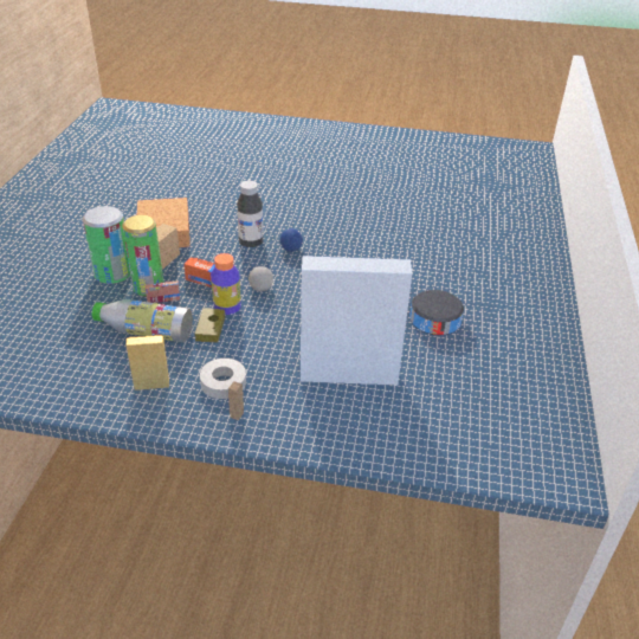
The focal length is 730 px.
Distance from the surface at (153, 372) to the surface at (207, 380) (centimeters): 8
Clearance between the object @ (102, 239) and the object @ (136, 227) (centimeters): 2
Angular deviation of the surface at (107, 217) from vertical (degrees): 89
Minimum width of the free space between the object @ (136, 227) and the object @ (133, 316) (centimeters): 6
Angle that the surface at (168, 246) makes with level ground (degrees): 90
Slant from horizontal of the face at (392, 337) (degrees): 90
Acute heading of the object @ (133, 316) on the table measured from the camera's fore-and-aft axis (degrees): 79
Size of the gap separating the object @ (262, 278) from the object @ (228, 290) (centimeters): 3
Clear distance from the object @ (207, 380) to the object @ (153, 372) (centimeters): 5
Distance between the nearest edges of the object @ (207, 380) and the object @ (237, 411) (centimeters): 3
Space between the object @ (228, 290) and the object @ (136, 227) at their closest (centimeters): 10
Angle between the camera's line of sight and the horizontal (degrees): 39
